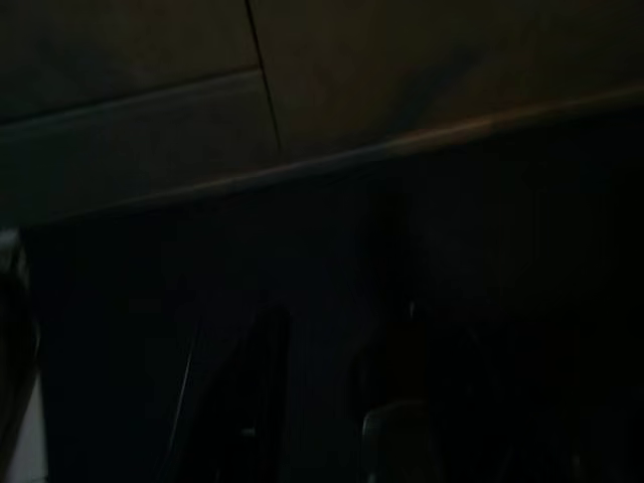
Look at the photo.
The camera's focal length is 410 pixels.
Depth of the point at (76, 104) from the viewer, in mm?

368 millimeters

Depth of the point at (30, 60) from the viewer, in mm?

306 millimeters

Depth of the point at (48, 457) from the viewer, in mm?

695 millimeters

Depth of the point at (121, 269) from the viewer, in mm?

735 millimeters

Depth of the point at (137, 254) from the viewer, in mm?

739 millimeters

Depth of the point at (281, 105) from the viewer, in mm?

458 millimeters

